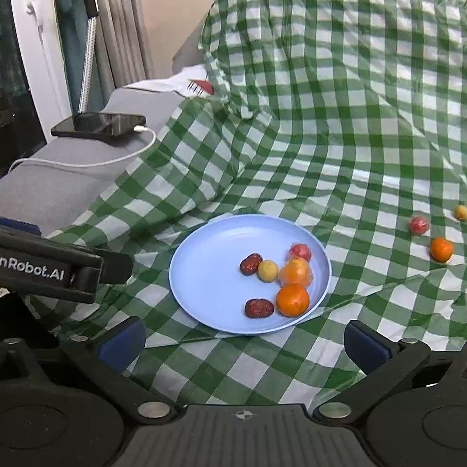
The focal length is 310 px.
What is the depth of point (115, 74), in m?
0.84
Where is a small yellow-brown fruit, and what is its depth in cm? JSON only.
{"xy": [267, 271], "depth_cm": 38.0}
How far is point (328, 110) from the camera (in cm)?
58.5
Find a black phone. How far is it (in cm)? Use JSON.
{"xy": [100, 126], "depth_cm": 41.3}
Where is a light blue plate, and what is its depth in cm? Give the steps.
Position in the image: (207, 284)
Edge pixels: (169, 274), (331, 274)
Span in the image = 331 − 169 = 162 px
Real span ≈ 19.9 cm
Depth = focal length × real span ÷ span in the image = 310 × 19.9 ÷ 162 = 38.1 cm
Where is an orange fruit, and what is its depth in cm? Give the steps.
Position in the image: (292, 300)
Edge pixels: (276, 300), (309, 300)
Span in the image = 309 − 276 = 33 px
Real span ≈ 3.8 cm
Depth = focal length × real span ÷ span in the image = 310 × 3.8 ÷ 33 = 35.7 cm
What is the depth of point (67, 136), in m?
0.41
